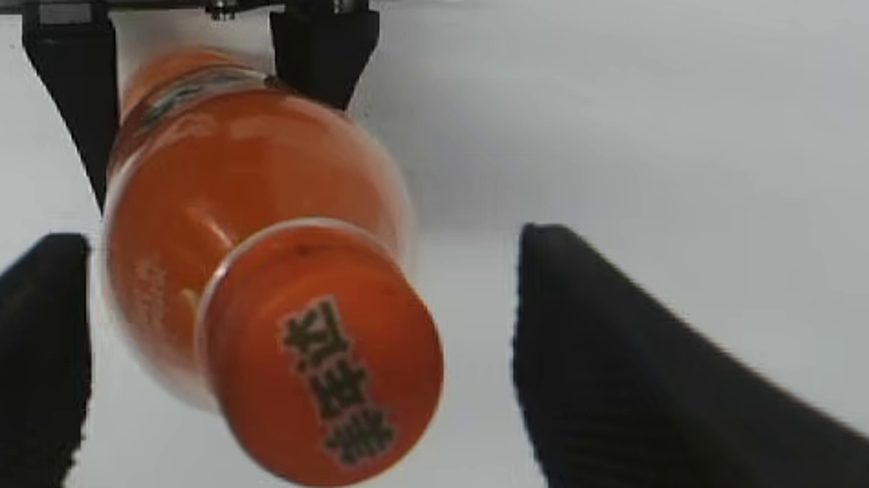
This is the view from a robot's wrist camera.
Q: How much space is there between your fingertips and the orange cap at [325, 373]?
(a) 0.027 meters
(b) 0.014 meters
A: b
